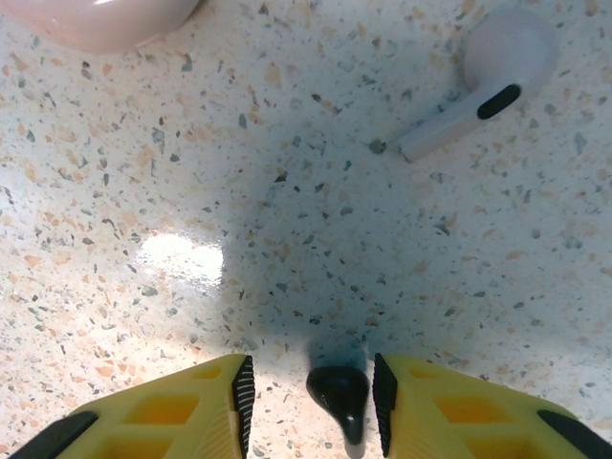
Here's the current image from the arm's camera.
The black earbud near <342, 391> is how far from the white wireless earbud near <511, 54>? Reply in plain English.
It comes to 3.1 inches.
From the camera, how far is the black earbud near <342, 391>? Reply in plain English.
That's 3.6 inches.
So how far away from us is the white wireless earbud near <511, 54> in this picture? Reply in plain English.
2.6 inches or so.
